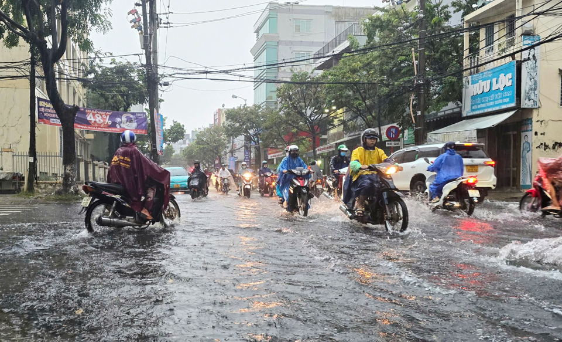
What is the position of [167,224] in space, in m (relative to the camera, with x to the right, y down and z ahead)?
(-1.85, 0.87, 8.16)

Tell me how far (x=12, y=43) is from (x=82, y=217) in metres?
10.0

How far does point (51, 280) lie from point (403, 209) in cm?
458

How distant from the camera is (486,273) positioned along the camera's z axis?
4312mm

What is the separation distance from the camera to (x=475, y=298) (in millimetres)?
3488

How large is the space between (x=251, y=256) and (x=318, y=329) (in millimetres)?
2472

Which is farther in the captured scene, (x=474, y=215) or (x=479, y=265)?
(x=474, y=215)

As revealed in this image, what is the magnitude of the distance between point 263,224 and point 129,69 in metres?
26.0

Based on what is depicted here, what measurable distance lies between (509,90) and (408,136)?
9024mm

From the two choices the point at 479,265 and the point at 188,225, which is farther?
the point at 188,225

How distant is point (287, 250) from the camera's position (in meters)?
5.67

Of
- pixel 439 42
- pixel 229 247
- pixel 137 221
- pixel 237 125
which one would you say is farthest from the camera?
pixel 237 125

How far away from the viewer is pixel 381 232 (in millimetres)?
7301

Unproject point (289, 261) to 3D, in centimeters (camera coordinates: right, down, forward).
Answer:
(9, 90, 501)

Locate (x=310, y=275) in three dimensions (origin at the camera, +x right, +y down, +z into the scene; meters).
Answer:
(0.26, 0.90, 4.31)

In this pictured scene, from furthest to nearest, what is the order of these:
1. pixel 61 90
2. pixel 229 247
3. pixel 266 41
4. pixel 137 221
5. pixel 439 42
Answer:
pixel 266 41, pixel 61 90, pixel 439 42, pixel 137 221, pixel 229 247

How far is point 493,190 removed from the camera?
19.4 m

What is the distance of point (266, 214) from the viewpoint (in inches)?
421

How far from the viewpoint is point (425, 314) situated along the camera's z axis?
313 cm

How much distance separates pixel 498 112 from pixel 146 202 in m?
16.3

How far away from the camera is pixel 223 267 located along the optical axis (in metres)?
4.71

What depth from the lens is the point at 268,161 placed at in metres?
64.9

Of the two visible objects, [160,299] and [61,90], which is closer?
[160,299]
